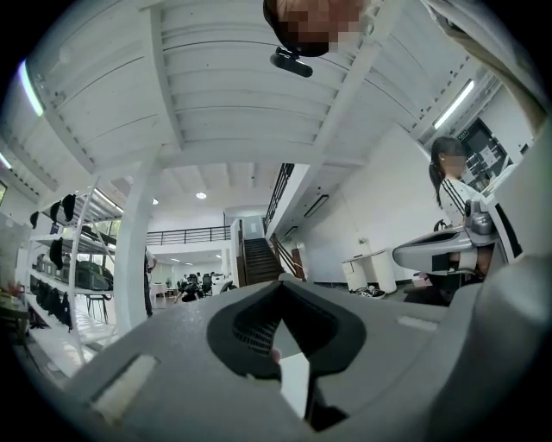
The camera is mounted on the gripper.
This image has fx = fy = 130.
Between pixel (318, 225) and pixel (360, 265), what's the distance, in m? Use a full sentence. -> From pixel (318, 225) to pixel (360, 265) it is 2.11 m.
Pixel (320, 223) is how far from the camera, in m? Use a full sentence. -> The distance from the camera to pixel (320, 223) is 4.19 m.
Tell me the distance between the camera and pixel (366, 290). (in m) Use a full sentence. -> Pixel (366, 290) lies at roughly 1.79 m from the camera.
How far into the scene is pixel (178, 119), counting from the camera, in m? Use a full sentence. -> Seen from the camera, pixel (178, 119) lies at a depth of 1.13 m.
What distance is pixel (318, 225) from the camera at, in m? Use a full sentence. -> The camera depth at pixel (318, 225) is 4.30 m.
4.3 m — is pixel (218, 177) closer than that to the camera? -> No
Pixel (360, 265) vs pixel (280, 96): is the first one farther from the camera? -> Yes
